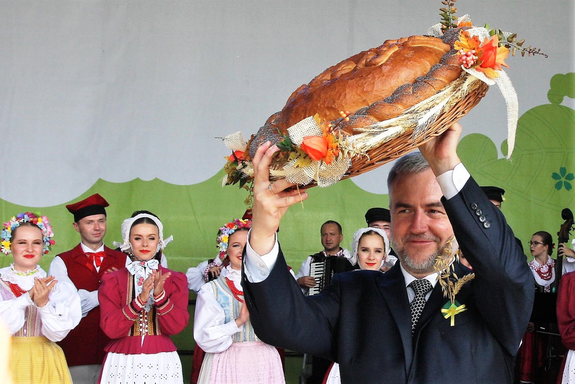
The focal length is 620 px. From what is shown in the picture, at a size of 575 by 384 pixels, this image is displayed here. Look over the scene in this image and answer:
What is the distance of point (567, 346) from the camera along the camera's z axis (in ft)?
15.1

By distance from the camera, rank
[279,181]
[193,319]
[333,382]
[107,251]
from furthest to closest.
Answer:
[193,319], [107,251], [333,382], [279,181]

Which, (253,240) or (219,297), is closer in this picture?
(253,240)

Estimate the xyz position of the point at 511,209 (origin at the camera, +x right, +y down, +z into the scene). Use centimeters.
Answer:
(236, 18, 653)

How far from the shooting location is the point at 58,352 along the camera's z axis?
13.6 ft

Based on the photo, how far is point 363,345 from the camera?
1605 millimetres

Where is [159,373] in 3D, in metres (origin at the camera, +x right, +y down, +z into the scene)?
(-0.85, 1.20, 4.11)

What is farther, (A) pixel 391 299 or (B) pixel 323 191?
(B) pixel 323 191

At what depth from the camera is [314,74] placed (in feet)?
21.3

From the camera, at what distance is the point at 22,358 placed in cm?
397

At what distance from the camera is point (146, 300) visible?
407cm

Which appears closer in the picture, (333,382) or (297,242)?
(333,382)

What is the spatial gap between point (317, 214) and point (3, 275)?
10.5 ft

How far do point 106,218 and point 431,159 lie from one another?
5173 mm

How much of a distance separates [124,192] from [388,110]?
5.25m

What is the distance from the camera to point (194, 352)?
18.1 ft

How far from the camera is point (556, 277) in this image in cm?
536

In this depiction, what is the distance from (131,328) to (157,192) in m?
2.31

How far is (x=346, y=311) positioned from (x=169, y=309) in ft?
8.95

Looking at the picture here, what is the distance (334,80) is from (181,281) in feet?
10.9

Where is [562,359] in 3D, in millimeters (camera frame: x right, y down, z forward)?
(2349, 1431, 5297)

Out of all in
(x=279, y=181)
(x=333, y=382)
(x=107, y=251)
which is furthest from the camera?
(x=107, y=251)

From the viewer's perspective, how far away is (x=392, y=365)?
5.04 ft
